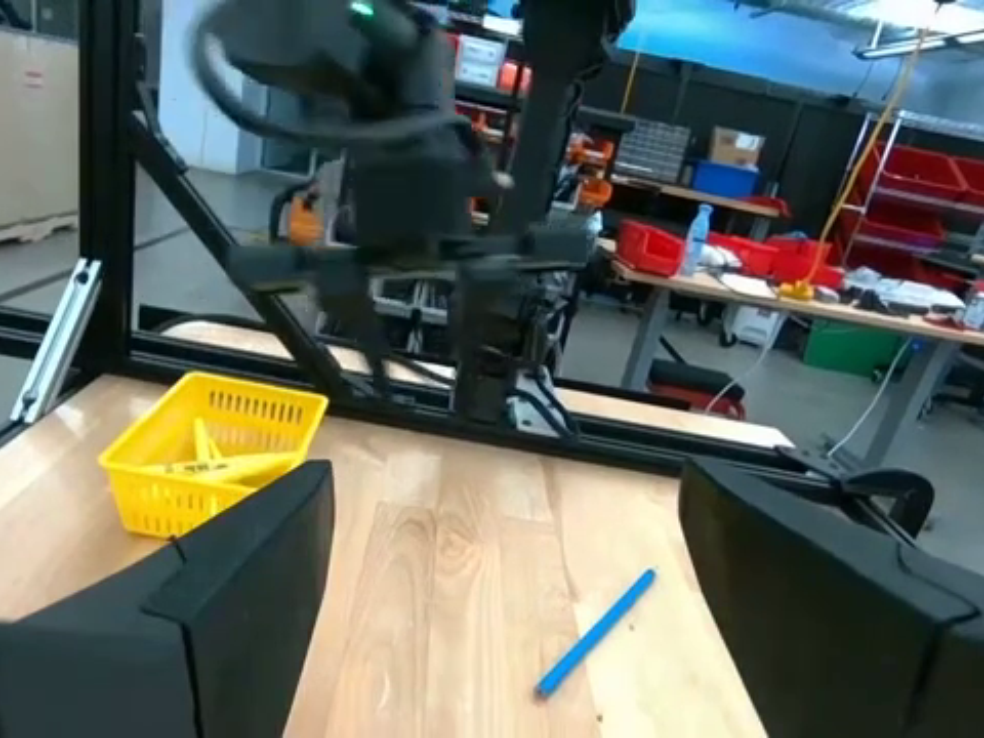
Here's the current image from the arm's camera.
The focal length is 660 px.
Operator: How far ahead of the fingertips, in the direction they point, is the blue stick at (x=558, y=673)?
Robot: 19.3 cm.
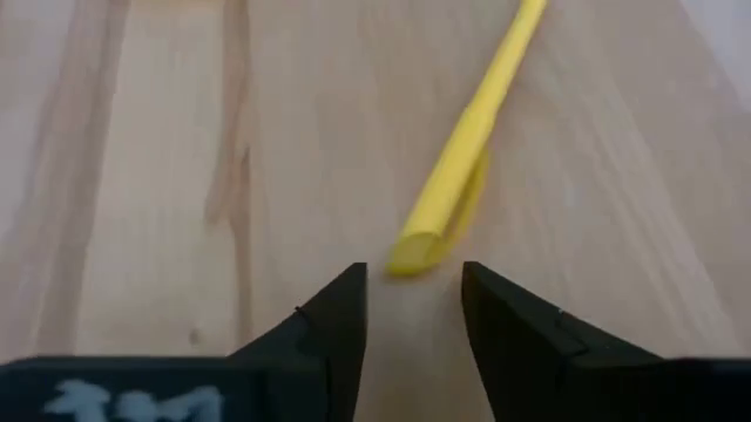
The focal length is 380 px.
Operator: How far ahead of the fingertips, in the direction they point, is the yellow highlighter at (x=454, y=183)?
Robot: 1.8 cm.
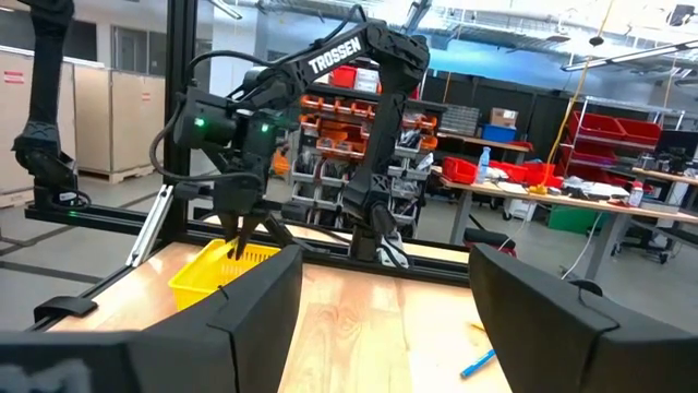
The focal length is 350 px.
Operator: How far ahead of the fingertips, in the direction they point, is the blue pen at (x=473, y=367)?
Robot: 23.6 cm.
